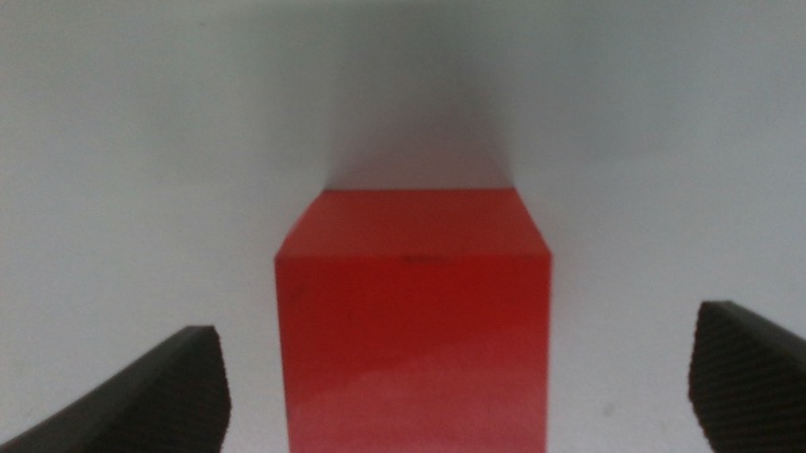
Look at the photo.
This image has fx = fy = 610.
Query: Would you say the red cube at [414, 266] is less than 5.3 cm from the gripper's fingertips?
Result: Yes.
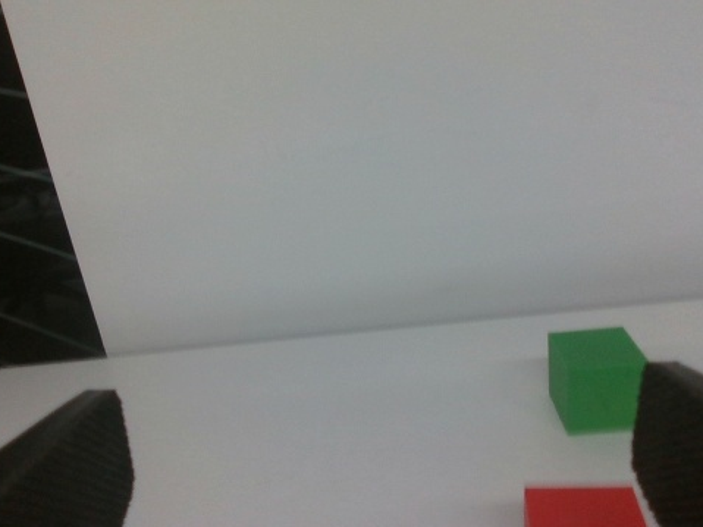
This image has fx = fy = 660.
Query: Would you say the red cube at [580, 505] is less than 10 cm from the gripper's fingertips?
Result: No.
